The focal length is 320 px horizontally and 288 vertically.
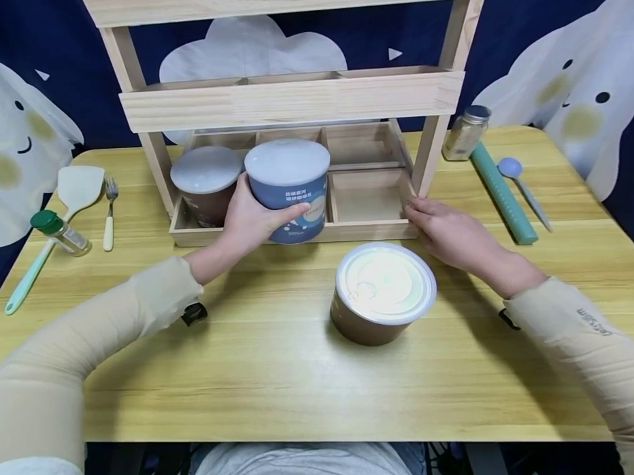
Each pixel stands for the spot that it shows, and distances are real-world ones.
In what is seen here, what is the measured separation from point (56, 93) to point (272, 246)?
0.539m

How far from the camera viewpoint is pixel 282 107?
37.8 cm

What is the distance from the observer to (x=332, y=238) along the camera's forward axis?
523 millimetres

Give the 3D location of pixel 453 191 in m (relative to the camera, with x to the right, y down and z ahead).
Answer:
(0.239, -0.092, 0.600)

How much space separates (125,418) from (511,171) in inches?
29.13

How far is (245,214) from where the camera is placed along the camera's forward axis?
0.382m

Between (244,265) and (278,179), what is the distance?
0.197 meters

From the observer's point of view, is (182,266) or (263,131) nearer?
(182,266)

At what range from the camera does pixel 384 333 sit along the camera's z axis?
1.382ft

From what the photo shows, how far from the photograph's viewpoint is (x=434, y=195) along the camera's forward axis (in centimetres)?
59.1

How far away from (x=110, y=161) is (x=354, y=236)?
56.6cm

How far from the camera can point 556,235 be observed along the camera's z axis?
0.548 metres

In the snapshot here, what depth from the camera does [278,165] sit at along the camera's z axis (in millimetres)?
382

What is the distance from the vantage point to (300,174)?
37.7 cm

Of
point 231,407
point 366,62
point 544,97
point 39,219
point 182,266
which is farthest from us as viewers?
point 544,97

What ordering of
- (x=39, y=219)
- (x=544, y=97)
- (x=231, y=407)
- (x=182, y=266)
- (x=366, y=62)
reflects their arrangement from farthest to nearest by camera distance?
(x=544, y=97) > (x=366, y=62) > (x=39, y=219) > (x=231, y=407) > (x=182, y=266)

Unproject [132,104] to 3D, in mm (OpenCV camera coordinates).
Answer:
(-217, -176, 355)

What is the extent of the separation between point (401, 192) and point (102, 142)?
25.30 inches

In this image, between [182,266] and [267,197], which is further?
[267,197]

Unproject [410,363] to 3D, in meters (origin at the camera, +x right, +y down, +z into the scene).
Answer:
(0.118, 0.180, 0.426)

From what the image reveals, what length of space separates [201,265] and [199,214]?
0.526ft

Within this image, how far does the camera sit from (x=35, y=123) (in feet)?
1.866

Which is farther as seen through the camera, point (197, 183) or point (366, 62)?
point (366, 62)
